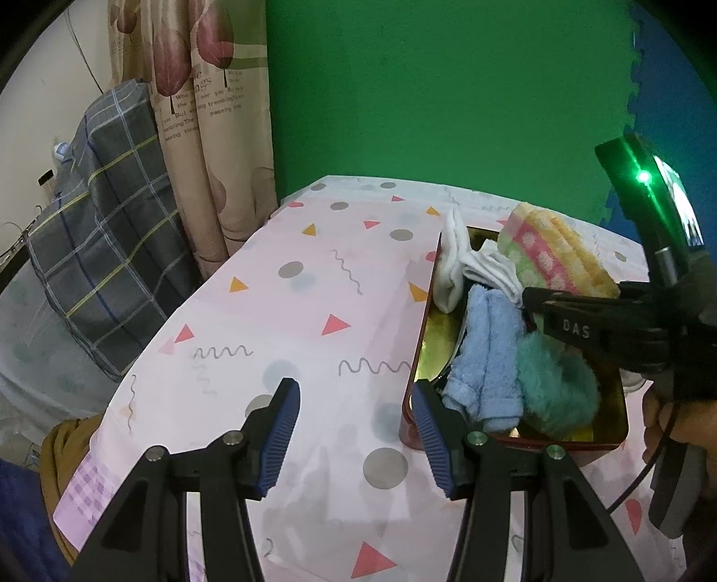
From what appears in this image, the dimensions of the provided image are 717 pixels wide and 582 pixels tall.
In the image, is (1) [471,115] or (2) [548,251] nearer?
(2) [548,251]

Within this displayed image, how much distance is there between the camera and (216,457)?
2.43 inches

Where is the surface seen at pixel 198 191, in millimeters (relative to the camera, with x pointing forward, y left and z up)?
(406, 278, 179)

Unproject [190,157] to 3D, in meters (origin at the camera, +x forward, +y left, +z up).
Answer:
(0.367, 0.282, 0.233)

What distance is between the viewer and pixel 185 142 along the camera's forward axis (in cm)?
34.7

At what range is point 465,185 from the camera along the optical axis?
50.3 centimetres

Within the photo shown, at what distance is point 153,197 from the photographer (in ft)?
1.74

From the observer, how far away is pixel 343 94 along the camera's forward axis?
0.48 meters

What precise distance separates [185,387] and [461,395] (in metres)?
0.24

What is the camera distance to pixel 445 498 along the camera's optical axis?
0.14 meters

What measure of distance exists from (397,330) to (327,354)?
0.223ft

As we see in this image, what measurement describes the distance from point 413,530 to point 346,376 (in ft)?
0.44

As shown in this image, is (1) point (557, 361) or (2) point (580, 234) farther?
(2) point (580, 234)

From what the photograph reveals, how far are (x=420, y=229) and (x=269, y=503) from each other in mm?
372

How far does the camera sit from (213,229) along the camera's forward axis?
18.00 inches

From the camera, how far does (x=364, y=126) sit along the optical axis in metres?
0.51

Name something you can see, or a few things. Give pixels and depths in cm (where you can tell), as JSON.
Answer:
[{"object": "curtain", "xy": [202, 134], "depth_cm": 34.8}, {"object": "teal fluffy cloth", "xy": [558, 386], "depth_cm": 13.6}, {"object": "plaid cushion", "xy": [102, 251]}, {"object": "white sock", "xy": [454, 265], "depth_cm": 23.2}, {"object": "patterned tablecloth", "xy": [287, 314], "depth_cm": 28.0}, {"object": "light blue towel", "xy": [486, 359], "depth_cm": 16.3}]

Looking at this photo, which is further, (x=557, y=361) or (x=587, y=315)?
(x=557, y=361)
